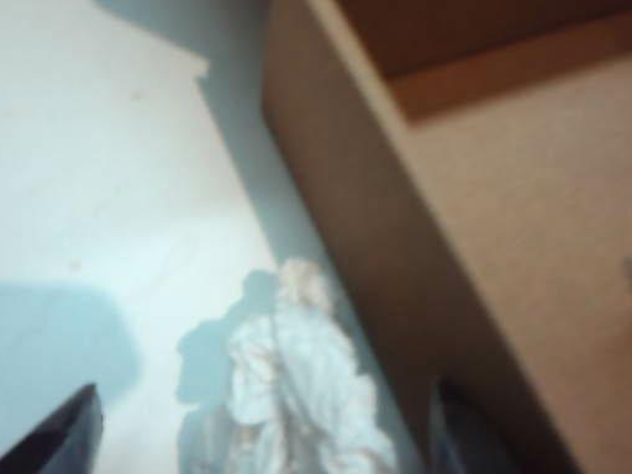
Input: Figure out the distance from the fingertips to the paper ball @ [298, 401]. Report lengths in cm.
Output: 0.8 centimeters
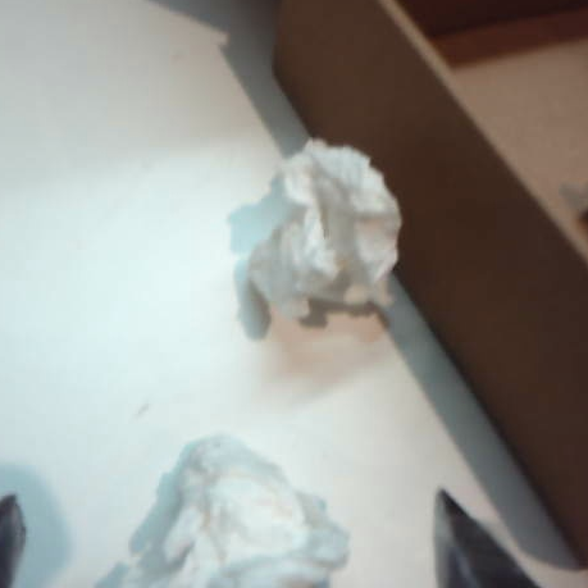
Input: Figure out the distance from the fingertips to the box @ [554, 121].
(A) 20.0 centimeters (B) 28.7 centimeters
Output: A
